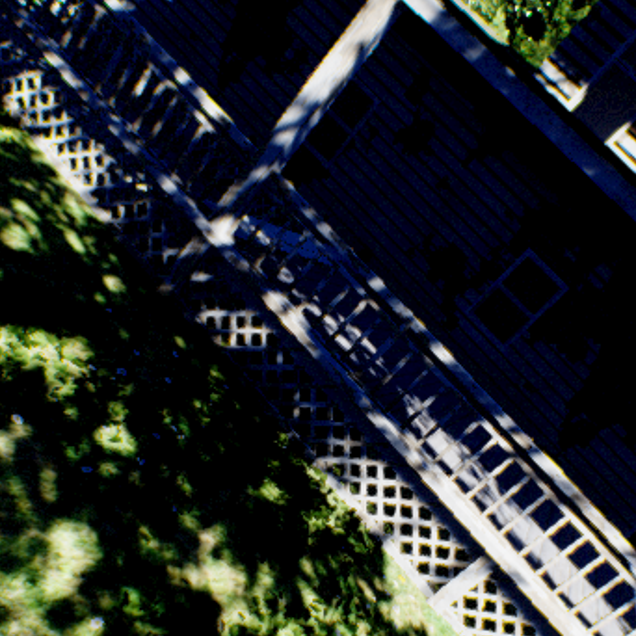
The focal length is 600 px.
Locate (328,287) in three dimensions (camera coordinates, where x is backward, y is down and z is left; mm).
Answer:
(-9589, -399, -196)

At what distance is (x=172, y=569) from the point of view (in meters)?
4.26

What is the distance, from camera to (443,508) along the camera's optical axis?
624 centimetres

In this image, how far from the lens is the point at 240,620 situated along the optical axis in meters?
4.27

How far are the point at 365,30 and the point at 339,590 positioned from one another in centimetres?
568

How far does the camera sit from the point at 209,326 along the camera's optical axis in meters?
8.03

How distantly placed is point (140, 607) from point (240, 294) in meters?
4.22

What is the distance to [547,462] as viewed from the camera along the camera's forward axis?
18.9 feet

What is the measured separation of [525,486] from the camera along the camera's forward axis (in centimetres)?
872

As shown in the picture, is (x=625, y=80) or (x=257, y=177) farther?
(x=625, y=80)

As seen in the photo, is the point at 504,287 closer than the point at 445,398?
No

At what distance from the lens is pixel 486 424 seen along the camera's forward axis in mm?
6073

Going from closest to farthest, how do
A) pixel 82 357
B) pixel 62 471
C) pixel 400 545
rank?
1. pixel 62 471
2. pixel 82 357
3. pixel 400 545

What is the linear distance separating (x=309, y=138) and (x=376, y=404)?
7.83m

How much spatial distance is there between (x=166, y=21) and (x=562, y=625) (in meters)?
13.9

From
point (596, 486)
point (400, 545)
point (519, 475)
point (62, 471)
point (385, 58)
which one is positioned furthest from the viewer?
point (385, 58)

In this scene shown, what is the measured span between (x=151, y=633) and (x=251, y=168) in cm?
522

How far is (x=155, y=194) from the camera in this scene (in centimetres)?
836

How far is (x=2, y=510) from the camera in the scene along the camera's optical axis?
3806 millimetres

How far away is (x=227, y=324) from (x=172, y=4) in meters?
8.79

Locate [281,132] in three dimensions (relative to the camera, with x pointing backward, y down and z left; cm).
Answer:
(-717, -197, 36)

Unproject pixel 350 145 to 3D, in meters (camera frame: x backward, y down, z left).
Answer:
(-12.29, -3.19, -0.70)

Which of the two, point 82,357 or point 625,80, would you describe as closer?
point 82,357
